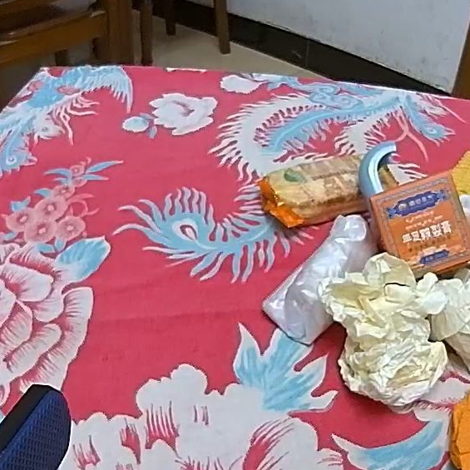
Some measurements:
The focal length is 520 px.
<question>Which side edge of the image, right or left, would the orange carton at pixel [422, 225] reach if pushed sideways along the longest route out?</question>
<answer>Left</answer>
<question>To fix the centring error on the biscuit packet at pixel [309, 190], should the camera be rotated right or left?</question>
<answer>Right</answer>
